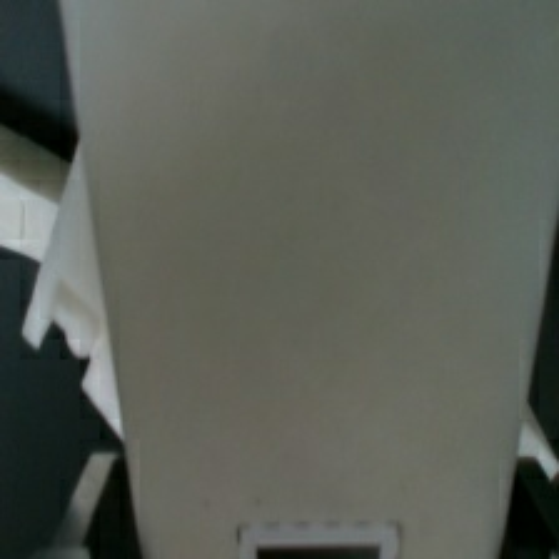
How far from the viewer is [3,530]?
27.3 cm

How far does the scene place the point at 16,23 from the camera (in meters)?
0.197

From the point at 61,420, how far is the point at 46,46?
12.9cm

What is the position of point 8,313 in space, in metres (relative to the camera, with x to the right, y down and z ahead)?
(-0.159, 0.012, 0.228)

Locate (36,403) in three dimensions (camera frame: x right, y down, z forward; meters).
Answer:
(-0.154, 0.045, 0.246)

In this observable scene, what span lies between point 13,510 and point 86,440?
64mm

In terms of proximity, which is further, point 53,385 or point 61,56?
point 53,385

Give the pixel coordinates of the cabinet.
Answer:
(313, 275)

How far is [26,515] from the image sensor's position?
27.0 centimetres

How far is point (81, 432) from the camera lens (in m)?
0.256

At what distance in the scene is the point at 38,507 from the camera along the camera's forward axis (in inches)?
10.56

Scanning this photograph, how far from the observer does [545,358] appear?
0.264 metres

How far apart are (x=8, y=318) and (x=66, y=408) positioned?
0.147 feet

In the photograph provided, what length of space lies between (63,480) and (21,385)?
46 millimetres

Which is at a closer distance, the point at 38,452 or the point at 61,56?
the point at 61,56

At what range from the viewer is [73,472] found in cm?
26.1

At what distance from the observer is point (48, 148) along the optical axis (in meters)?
0.209
